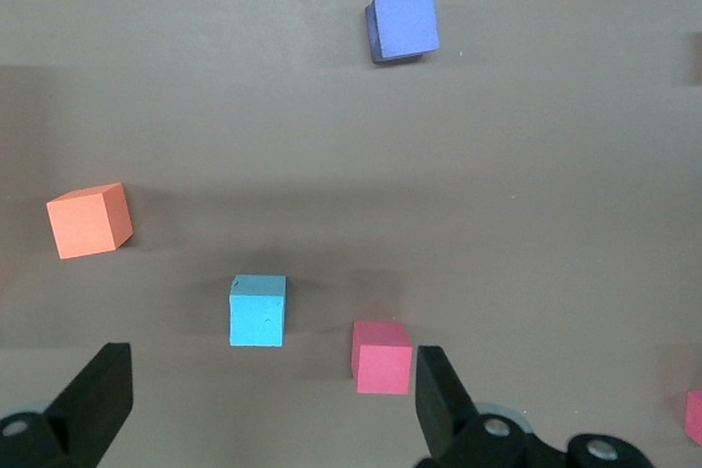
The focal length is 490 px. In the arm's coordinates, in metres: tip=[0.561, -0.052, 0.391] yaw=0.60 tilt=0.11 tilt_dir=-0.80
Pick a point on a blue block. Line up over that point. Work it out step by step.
Blue block: at (400, 19)
Spot straight below the gripper: (291, 162)
Error right in the picture ≈ 0.111 m
Error up in the picture ≈ 0.150 m
Picture right, in the arm's axes = (cos(yaw), sin(yaw)) = (cos(0.60), sin(0.60)) = (0.825, 0.565)
Picture up, in the arm's axes = (-sin(yaw), cos(yaw)) = (-0.565, 0.825)
Move = error right × picture right + error up × picture up = 0.111 × (0.825, 0.565) + 0.150 × (-0.565, 0.825) = (0.007, 0.186) m
New position = tip + move = (0.561, -0.052) + (0.007, 0.186) = (0.568, 0.134) m
Length of the move = √(0.007² + 0.186²) = 0.186 m
Lined up before moving (within 0.02 m)? 0.186 ≥ 0.02, so no
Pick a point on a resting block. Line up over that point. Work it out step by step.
Resting block: at (257, 293)
Spot straight below the gripper: (291, 162)
Error right in the picture ≈ -0.038 m
Error up in the picture ≈ -0.132 m
Picture right, in the arm's axes = (cos(yaw), sin(yaw)) = (cos(0.60), sin(0.60)) = (0.825, 0.565)
Picture up, in the arm's axes = (-sin(yaw), cos(yaw)) = (-0.565, 0.825)
Move = error right × picture right + error up × picture up = -0.038 × (0.825, 0.565) + (-0.132) × (-0.565, 0.825) = (0.043, -0.130) m
New position = tip + move = (0.561, -0.052) + (0.043, -0.130) = (0.604, -0.182) m
Length of the move = √(0.043² + (-0.130)²) = 0.137 m
Lined up before moving (within 0.02 m)? 0.137 ≥ 0.02, so no
